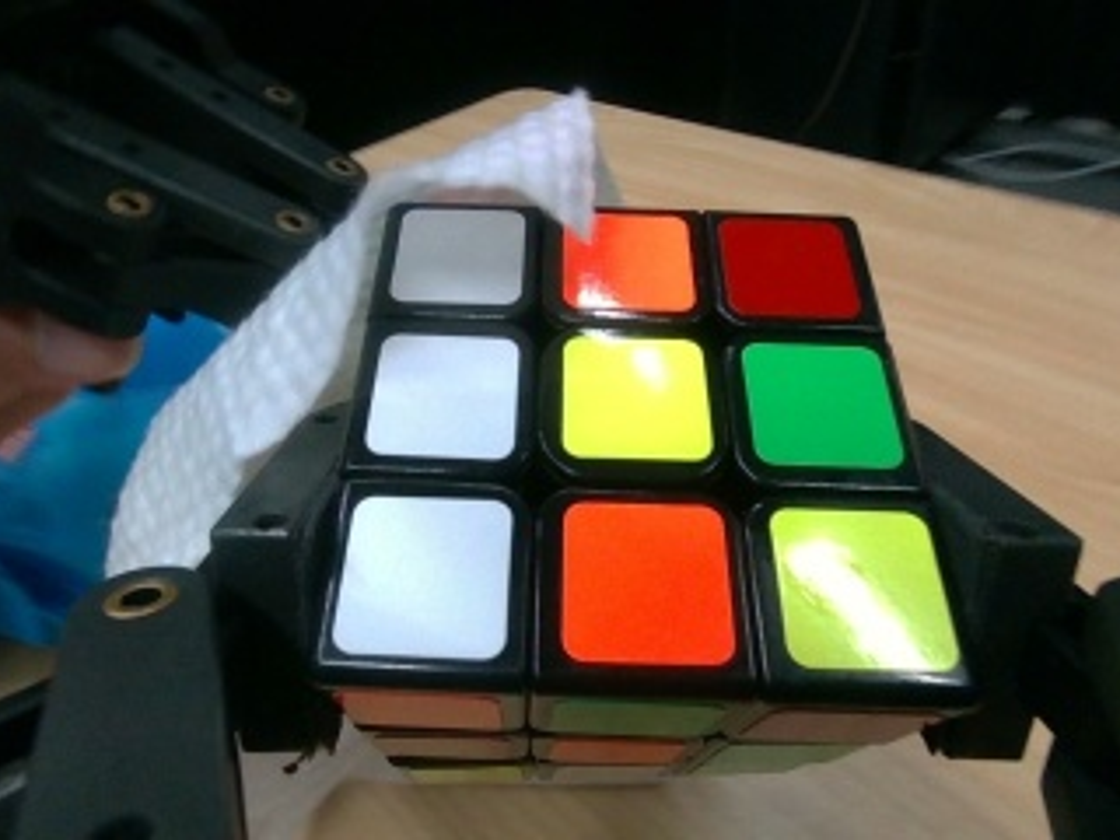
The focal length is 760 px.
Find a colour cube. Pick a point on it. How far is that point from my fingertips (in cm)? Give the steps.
Where the fingertips would meet: at (587, 478), depth ~ 11.2 cm
Colour cube: at (628, 435), depth ~ 8.0 cm
Forward = object depth - fingertip depth = 8.0 - 11.2 = -3.2 cm
Right of the fingertips ~ 0.2 cm
Down from the fingertips ~ -0.7 cm
Distance = sqrt(forward**2 + right**2 + down**2) = sqrt((-3.2)**2 + 0.2**2 + (-0.7)**2) = 3.3 cm
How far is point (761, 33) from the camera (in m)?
1.292
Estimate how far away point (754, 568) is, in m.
0.073
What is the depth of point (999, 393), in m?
0.286
